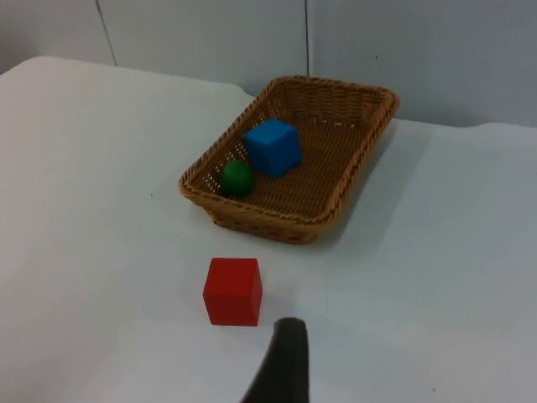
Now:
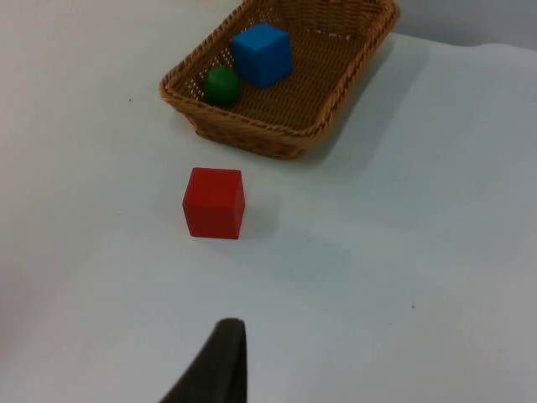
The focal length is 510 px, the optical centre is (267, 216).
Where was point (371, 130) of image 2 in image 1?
[380, 212]
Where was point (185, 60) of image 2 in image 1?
[202, 157]
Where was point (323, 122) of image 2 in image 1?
[333, 208]
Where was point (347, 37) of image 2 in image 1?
[352, 125]
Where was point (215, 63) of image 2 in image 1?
[229, 157]
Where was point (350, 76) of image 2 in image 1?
[355, 164]
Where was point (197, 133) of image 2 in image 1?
[215, 222]
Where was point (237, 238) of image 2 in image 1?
[256, 324]
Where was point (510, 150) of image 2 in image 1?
[517, 226]
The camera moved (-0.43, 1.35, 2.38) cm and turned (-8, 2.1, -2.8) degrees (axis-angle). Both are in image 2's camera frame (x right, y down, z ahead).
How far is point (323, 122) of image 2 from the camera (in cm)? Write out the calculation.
Match in image 1: (333, 208)
Lens distortion: small
Corrected for the turn = (333, 208) rotated by (8, -2.1, 2.8) degrees = (317, 139)
Parallax in y = 139 - 122 = 17 px
Pixels from centre = 139 - 216 = -77 px
Depth = (focal length * move down - pixels from centre * move ahead) / parallax = (510 * 1.35 - (-77) * 2.38) / 17 = (688.5 - (-183.26)) / 17 = 871.76 / 17 = 51.3 cm
